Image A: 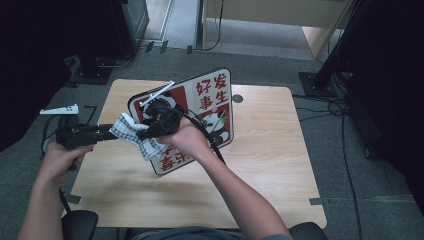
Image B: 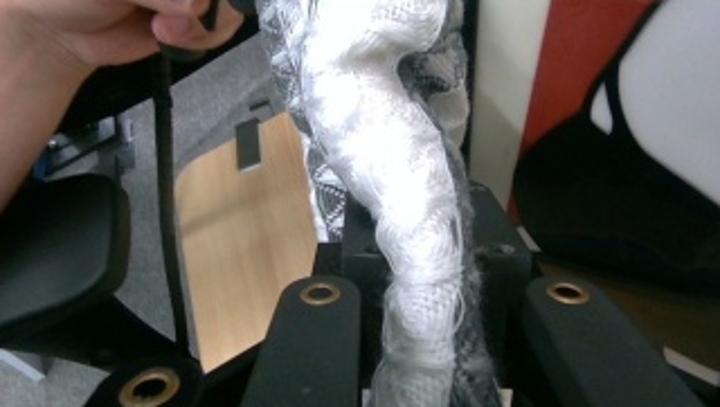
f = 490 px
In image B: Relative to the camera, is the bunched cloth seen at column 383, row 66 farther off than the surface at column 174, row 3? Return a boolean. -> False
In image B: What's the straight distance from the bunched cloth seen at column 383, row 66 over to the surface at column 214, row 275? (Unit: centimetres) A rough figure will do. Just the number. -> 32
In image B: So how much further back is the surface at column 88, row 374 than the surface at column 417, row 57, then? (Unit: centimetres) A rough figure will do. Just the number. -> 105
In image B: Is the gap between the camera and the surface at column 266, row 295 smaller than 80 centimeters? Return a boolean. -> True
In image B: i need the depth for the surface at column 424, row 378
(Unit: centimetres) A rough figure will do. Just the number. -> 7
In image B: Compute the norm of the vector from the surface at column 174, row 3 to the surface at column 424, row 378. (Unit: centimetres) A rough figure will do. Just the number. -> 17
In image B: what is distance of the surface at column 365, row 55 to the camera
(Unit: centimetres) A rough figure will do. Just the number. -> 7
